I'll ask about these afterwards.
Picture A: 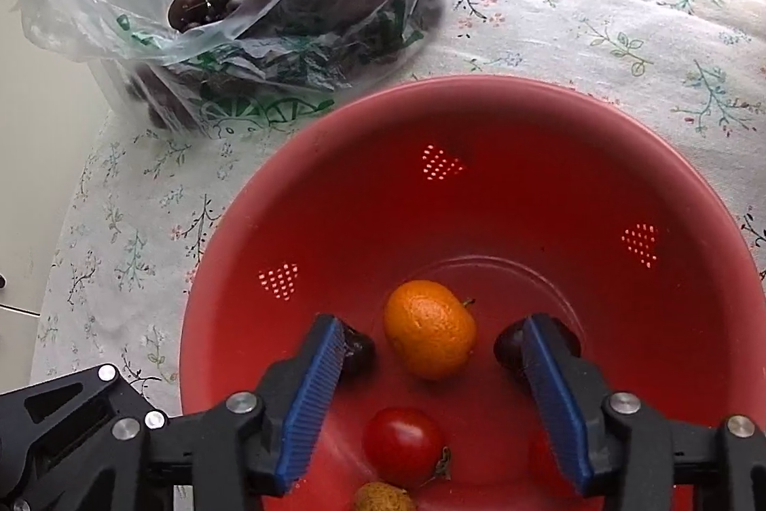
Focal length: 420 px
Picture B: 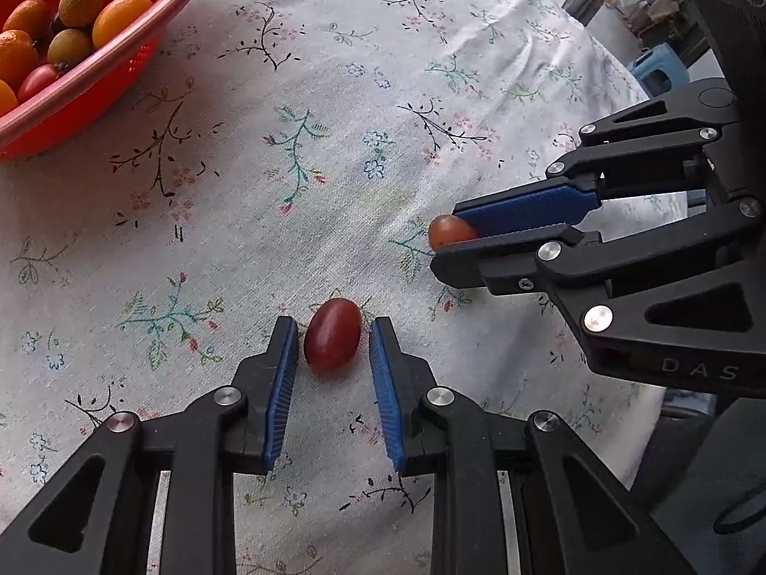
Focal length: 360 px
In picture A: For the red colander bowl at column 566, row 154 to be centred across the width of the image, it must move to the left.
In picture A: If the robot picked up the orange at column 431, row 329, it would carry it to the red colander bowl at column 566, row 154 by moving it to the right in the frame.
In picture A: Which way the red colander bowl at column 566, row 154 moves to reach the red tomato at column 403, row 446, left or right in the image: left.
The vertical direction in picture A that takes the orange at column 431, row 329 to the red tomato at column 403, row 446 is down.
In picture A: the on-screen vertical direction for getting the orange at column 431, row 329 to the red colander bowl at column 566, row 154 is up
